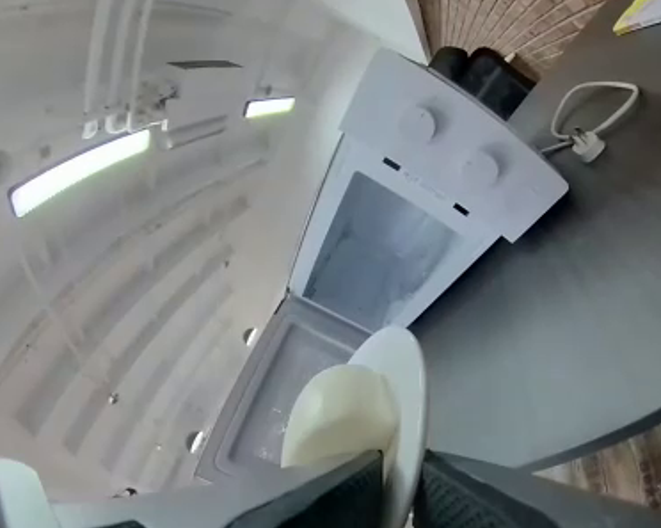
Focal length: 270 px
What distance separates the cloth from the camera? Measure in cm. No cloth in view, so I can't say.
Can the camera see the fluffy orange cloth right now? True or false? False
Give the depth of pixel <189, 264> relative to the camera. Measure in cm. Around 461.0 cm.
Say the depth of the plate. Measure in cm. Its depth is about 9.3 cm.
